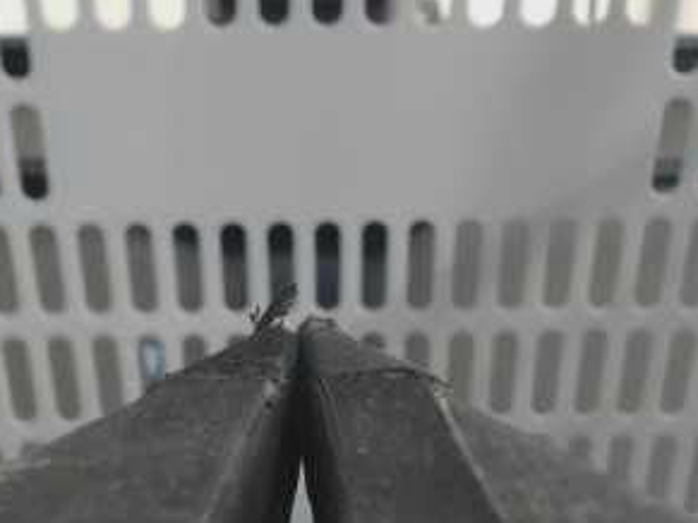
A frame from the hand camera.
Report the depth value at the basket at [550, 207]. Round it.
~52cm
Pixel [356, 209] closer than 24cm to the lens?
Nope
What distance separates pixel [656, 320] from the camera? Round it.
~55cm
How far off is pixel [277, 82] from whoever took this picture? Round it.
~49cm
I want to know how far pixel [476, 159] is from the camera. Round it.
~51cm
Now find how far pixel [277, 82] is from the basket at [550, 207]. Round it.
~10cm
